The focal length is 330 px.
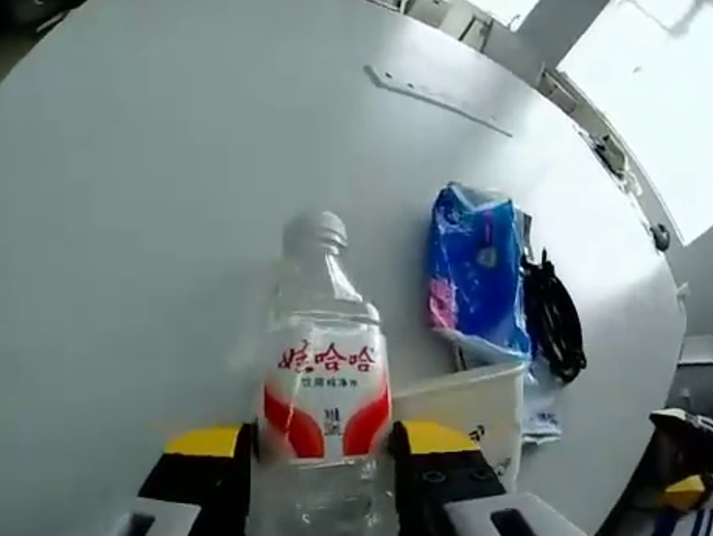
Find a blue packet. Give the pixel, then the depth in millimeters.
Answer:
(478, 268), 218 millimeters

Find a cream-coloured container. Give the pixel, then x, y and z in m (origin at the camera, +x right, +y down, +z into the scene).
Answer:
(478,409), at (0.049, 0.055, 0.115)

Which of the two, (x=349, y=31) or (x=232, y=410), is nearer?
(x=232, y=410)

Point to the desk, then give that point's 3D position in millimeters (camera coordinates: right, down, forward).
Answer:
(126,175), at (-142, -60, 164)

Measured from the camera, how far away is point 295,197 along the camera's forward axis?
8.34 inches

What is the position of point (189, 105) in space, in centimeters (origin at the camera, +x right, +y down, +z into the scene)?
(-13.0, -13.3, 21.6)

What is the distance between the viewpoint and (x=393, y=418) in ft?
0.40

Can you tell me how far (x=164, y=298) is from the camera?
143 millimetres

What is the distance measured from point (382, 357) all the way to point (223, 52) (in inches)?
13.53

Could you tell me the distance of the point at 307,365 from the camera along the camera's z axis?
98mm

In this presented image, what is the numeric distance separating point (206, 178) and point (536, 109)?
989 mm

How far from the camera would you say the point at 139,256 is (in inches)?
5.75

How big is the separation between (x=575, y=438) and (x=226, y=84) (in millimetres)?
453

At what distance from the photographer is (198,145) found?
19.9 cm

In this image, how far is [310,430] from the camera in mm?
91

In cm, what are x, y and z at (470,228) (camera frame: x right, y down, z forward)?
(8.5, -3.0, 23.3)

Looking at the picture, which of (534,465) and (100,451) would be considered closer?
(100,451)

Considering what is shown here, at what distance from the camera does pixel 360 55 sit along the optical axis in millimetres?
399

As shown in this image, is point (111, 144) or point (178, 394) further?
point (111, 144)

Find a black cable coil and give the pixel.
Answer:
(551, 318)

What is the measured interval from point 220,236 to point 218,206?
0.02 m
